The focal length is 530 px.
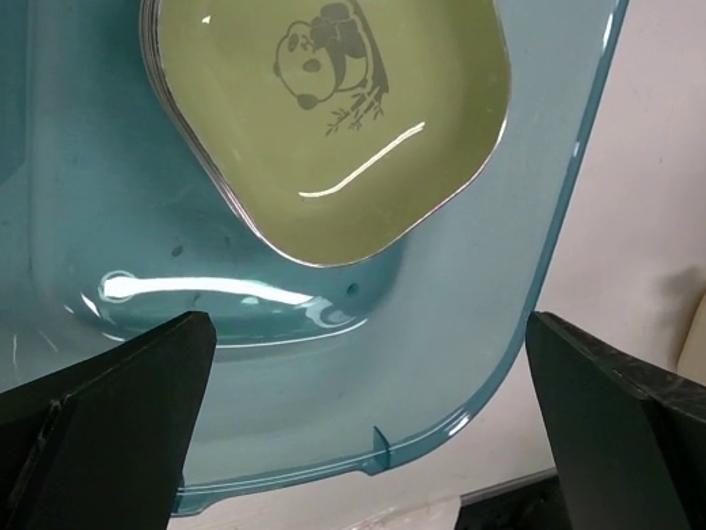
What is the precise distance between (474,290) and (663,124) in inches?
8.62

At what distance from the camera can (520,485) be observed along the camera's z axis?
482 millimetres

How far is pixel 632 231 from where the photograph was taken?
1.448 ft

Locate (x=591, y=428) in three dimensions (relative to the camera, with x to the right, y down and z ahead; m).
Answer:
(0.048, 0.033, 0.103)

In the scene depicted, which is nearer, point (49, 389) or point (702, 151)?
point (49, 389)

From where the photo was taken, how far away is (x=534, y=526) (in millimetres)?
469

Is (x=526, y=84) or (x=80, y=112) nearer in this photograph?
(x=80, y=112)

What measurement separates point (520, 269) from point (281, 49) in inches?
9.14

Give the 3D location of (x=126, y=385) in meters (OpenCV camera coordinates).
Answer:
(-0.043, 0.023, 0.105)

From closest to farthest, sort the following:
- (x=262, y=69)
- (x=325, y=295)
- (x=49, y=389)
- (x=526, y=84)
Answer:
(x=49, y=389)
(x=262, y=69)
(x=325, y=295)
(x=526, y=84)

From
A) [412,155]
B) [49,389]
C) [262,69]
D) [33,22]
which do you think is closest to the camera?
[49,389]

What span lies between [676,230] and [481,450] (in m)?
0.275

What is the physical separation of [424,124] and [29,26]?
7.00 inches

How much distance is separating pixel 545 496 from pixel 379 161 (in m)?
0.388

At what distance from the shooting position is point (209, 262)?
26.7 centimetres

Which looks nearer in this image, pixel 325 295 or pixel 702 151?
pixel 325 295

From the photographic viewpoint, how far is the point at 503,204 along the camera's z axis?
0.353 meters

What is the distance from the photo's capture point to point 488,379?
0.916 feet

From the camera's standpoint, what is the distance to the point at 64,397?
0.089 metres

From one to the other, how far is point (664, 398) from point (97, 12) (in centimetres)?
23.1

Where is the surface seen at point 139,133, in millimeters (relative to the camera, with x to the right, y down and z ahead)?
(-91, -56, 233)

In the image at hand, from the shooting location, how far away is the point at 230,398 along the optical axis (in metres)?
0.298

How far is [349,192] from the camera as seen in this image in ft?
0.870
